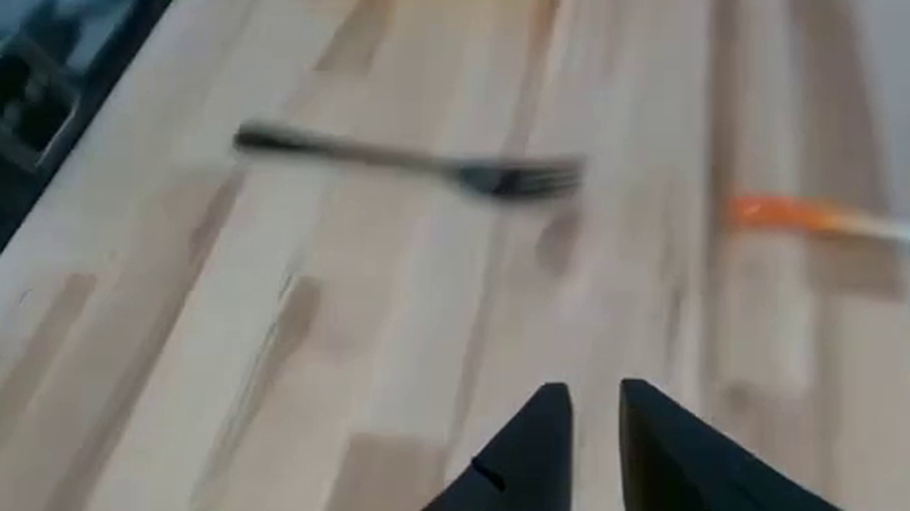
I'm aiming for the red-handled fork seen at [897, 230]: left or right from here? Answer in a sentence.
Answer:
To line up with the red-handled fork seen at [897, 230], the gripper must shift right.
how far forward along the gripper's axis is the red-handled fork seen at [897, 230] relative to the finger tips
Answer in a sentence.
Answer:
The fingertips would draw even with the red-handled fork seen at [897, 230] after a forward move of 190 millimeters.
